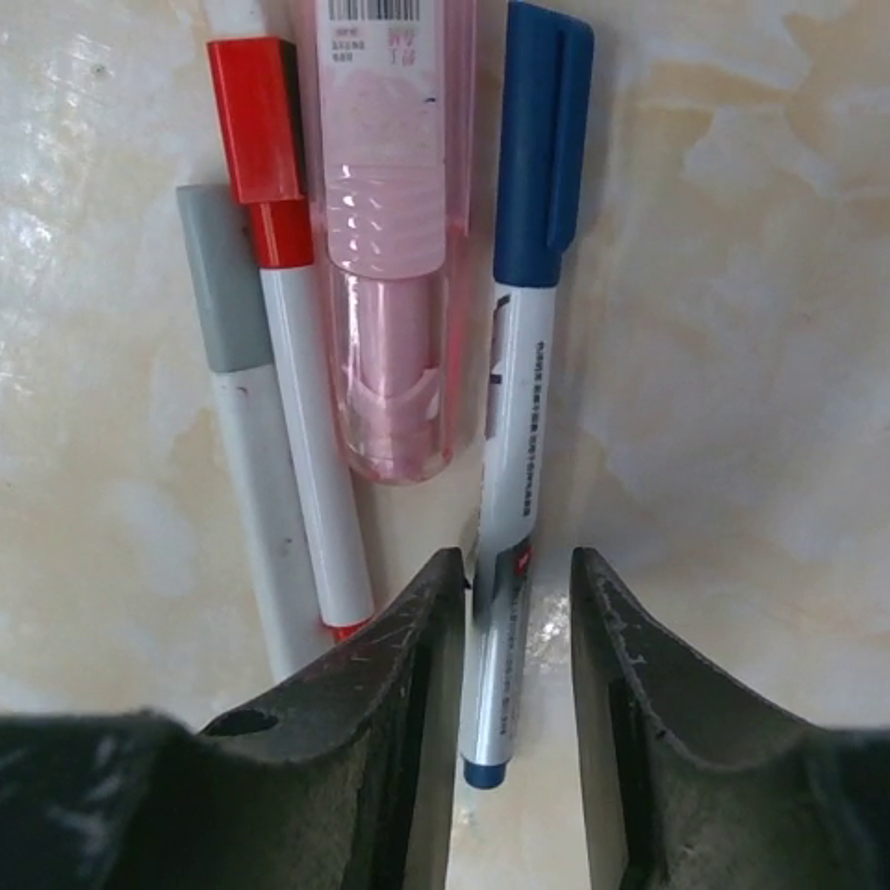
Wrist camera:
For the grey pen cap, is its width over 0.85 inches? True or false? False
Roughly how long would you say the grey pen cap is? Approx. 1.2 inches
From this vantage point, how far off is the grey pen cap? Approx. 5.2 inches
